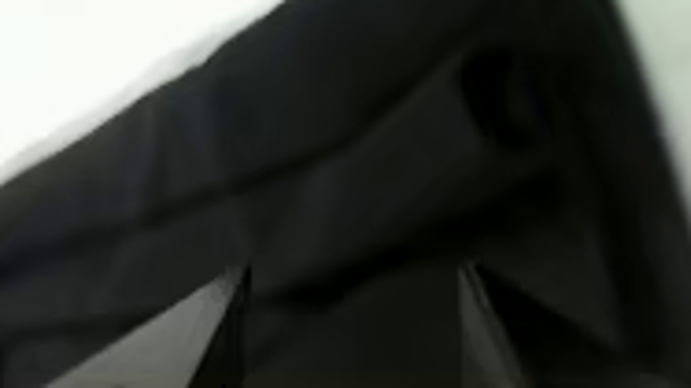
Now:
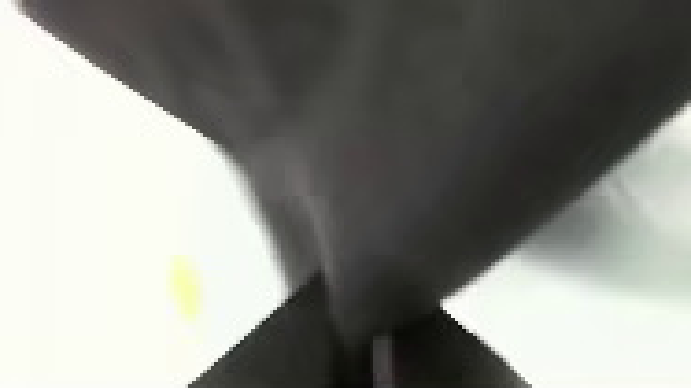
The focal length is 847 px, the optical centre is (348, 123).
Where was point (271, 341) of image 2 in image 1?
on the gripper
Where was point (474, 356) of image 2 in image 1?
on the gripper
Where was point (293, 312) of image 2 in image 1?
on the gripper
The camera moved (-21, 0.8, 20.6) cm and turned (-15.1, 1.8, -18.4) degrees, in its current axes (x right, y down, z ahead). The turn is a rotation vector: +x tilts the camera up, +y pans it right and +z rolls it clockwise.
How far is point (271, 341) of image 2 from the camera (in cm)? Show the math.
Match in image 1: it moves with the camera, so can't triangulate
Depth: about 14.6 cm
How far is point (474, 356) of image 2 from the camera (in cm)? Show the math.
Match in image 1: it moves with the camera, so can't triangulate
Depth: about 14.1 cm
